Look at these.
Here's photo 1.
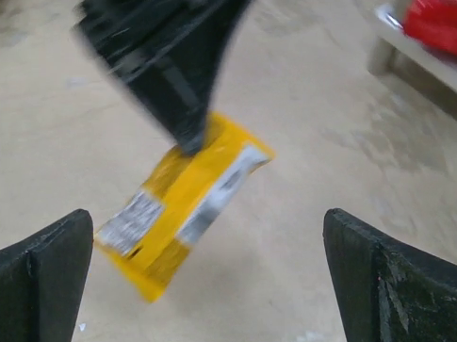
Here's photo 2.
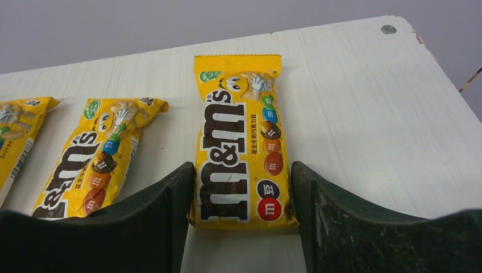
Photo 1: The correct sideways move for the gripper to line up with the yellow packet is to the left.
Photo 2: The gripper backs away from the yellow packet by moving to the right.
